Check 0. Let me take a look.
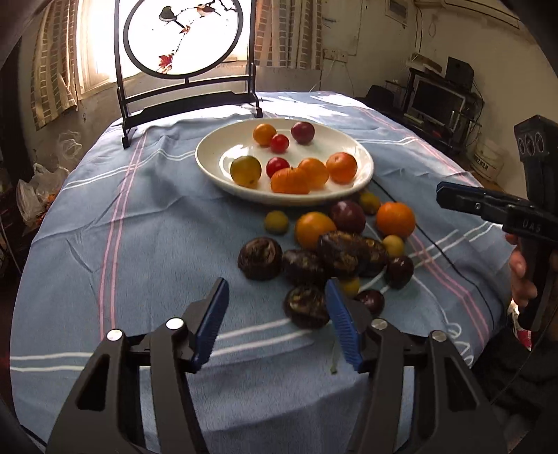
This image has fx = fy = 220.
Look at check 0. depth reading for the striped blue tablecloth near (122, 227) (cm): 20.9
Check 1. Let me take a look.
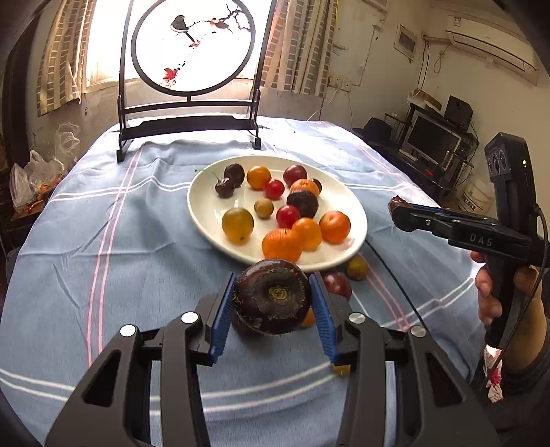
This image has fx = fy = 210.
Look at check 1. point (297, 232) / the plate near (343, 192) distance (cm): 15.0
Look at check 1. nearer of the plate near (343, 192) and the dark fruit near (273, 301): dark fruit
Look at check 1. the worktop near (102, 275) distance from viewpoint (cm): 17.9
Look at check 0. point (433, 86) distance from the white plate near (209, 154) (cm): 170.6
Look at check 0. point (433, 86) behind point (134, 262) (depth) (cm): 79.8
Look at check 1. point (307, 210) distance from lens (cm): 28.2
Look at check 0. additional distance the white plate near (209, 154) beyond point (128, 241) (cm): 9.6
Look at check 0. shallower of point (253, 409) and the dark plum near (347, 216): point (253, 409)
